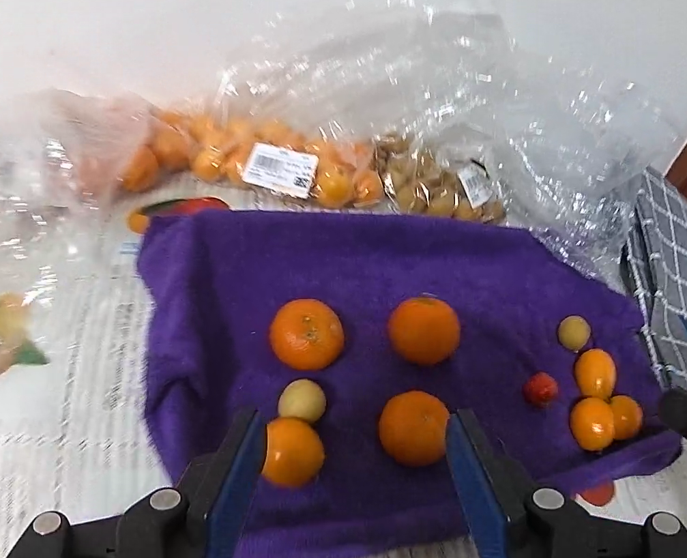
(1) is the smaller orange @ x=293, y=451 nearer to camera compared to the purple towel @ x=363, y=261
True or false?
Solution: True.
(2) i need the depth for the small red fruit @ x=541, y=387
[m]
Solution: Close to 0.25 m.
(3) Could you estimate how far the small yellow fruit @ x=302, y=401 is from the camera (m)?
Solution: 0.21 m or so.
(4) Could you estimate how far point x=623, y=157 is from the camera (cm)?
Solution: Its depth is about 29 cm.
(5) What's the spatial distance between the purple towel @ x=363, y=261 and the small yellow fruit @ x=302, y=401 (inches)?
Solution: ~5 in
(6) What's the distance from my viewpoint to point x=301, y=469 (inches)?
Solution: That's 7 in.
